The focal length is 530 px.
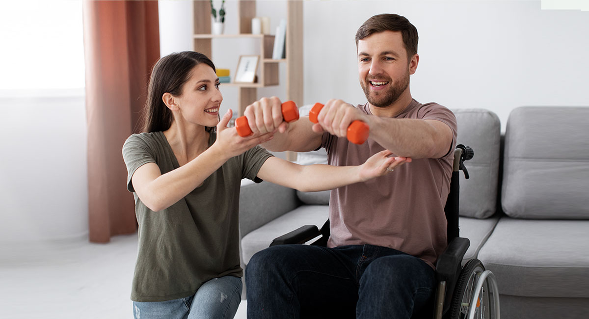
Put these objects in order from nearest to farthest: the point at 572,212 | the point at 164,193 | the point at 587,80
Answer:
1. the point at 164,193
2. the point at 572,212
3. the point at 587,80

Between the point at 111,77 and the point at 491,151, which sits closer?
the point at 491,151

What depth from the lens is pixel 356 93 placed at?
3623 millimetres

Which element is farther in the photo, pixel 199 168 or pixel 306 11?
pixel 306 11

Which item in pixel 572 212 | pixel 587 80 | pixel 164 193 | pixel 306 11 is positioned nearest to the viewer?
pixel 164 193

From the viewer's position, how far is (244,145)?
1.29 meters

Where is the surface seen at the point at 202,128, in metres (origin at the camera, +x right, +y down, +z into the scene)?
(-0.27, -0.09, 1.57)

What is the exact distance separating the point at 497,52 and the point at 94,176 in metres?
2.65

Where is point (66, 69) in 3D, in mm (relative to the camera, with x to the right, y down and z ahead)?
(-1456, -574, 3367)

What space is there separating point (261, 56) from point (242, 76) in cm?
22

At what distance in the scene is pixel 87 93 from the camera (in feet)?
10.9

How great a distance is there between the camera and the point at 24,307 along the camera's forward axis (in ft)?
8.20

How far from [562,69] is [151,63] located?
2612 mm

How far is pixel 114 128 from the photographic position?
3.45 meters

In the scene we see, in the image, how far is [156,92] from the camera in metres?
1.53

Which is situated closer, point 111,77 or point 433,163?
point 433,163

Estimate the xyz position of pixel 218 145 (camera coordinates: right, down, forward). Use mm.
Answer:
(-186, -34, 1287)

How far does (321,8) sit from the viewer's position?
3674 millimetres

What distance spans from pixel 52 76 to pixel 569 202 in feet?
9.84

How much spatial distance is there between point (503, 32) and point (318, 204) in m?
1.56

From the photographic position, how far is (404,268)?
126 centimetres

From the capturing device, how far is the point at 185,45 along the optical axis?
4008mm

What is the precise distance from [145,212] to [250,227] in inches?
37.8
